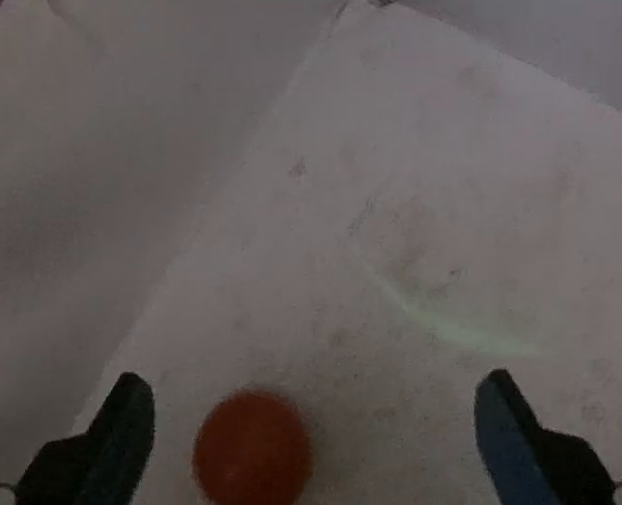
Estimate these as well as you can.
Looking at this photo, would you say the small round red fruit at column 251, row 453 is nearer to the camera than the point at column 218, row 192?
yes
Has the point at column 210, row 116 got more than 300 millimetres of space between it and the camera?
no
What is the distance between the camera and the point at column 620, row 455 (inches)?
5.9 inches
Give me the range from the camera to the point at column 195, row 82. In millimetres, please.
154 millimetres
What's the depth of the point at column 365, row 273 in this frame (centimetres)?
17.4 centimetres
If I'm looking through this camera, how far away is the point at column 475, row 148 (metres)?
0.178 metres
